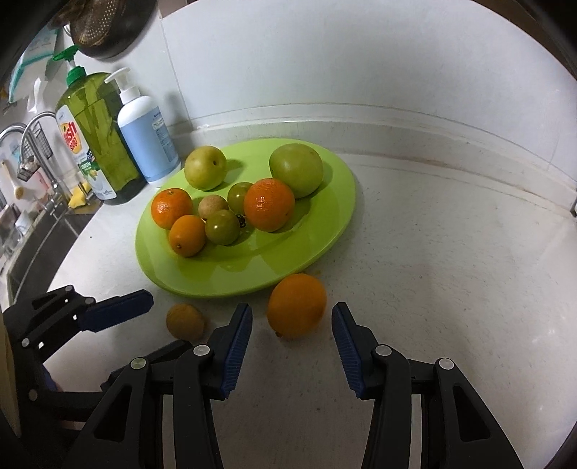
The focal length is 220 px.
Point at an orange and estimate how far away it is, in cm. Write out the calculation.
Location: (269, 201)
Opposite edges: (251, 224), (285, 184)
Apparent size = sqrt((285 - 251)^2 + (224 - 184)^2) = 52 px
Physical size ≈ 3.9 cm
Distance = focal length * physical size / apparent size = 220 * 3.9 / 52 = 16.5 cm
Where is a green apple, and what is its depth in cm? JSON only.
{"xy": [205, 166], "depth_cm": 20.2}
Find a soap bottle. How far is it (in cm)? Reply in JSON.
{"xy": [141, 122], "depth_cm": 19.5}
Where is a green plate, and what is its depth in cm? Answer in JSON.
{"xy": [259, 259], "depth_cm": 15.5}
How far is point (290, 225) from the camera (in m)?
0.179
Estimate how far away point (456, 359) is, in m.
0.101
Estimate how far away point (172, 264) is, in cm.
16.2
